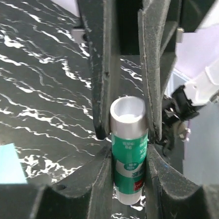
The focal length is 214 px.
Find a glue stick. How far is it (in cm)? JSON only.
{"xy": [129, 147], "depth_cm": 11.3}
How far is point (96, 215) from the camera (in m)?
0.072
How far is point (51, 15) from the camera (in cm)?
61.8
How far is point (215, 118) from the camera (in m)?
0.878
